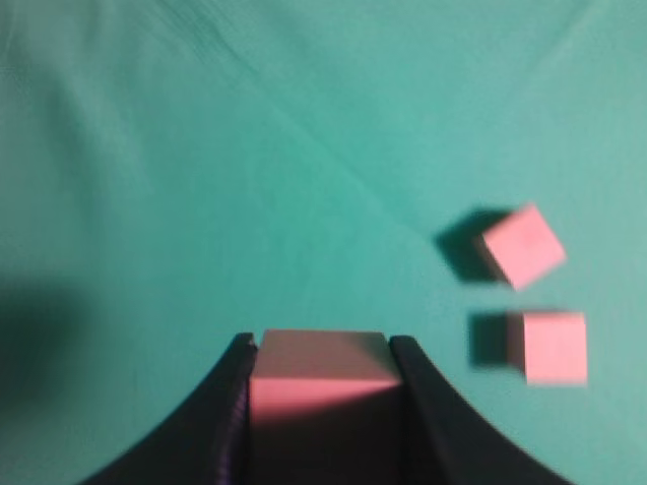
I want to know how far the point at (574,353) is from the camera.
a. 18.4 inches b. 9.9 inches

b. 9.9 inches

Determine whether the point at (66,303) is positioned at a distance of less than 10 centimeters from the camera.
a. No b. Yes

a. No

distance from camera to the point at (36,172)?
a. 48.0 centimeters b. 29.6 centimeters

b. 29.6 centimeters

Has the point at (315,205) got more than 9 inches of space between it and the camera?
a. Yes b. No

a. Yes

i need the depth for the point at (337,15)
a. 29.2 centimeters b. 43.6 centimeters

a. 29.2 centimeters

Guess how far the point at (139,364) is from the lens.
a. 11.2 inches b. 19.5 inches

a. 11.2 inches

